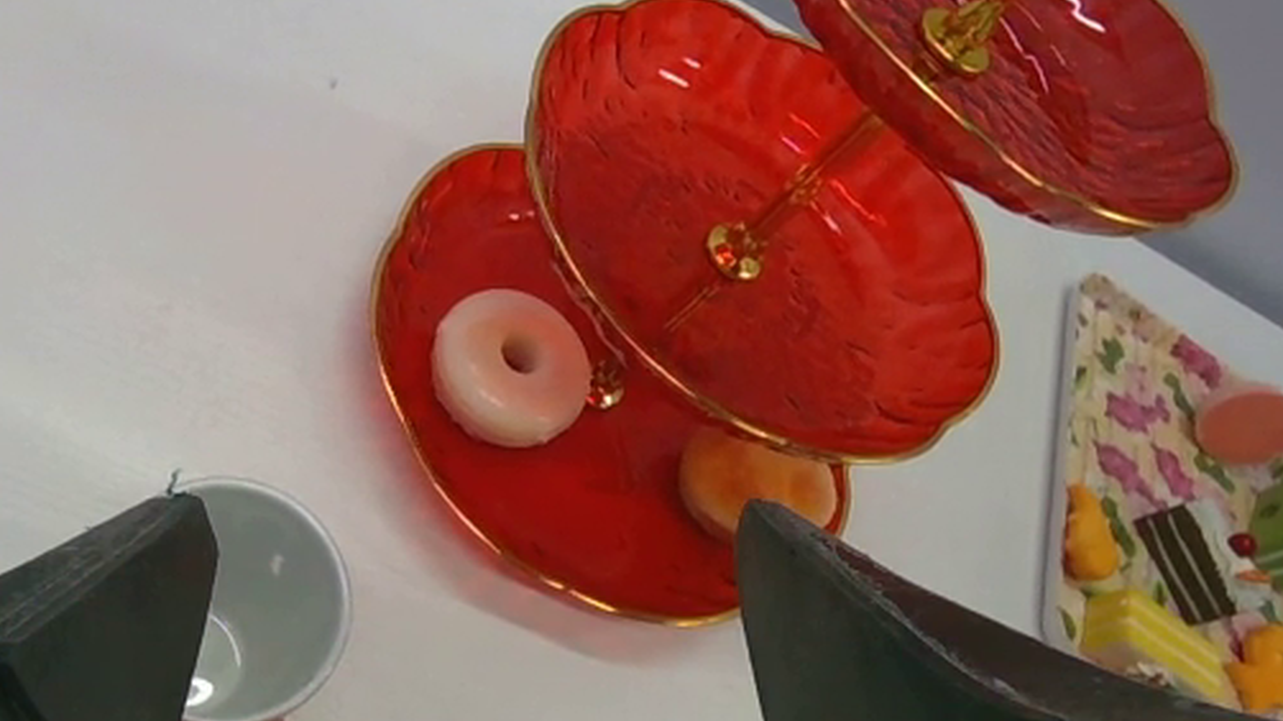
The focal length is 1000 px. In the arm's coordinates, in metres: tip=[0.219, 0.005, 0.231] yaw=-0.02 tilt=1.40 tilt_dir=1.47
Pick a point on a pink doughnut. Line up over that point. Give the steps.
Pink doughnut: pixel (507, 359)
Going straight down, the gripper lands at: (275, 698)
Gap right in the picture: about 0.094 m
Gap up in the picture: about 0.165 m
Picture right, in the arm's axes = (cos(yaw), sin(yaw)) = (cos(-0.02), sin(-0.02)) = (1.000, -0.020)
Picture up, in the arm's axes = (-sin(yaw), cos(yaw)) = (0.020, 1.000)
Move = gap right * picture right + gap up * picture up = 0.094 * (1.000, -0.020) + 0.165 * (0.020, 1.000) = (0.097, 0.163) m
Target = tip + move = (0.219, 0.005) + (0.097, 0.163) = (0.316, 0.168) m
Distance to move = sqrt(0.097^2 + 0.163^2) = 0.190 m
Lined up before moving (within 0.02 m)? 0.190 >= 0.02, so no
